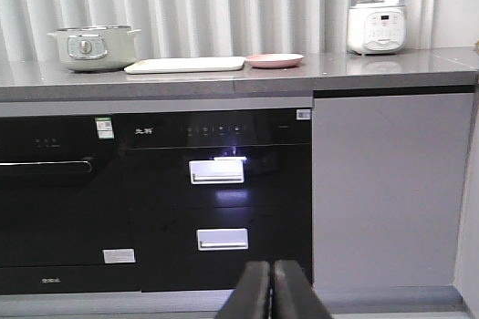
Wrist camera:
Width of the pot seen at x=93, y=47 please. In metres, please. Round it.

Approximately 0.14 metres

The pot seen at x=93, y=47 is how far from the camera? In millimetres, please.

Approximately 1419 millimetres

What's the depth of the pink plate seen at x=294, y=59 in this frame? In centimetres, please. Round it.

Approximately 149 centimetres

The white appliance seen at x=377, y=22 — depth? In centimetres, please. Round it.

Approximately 160 centimetres

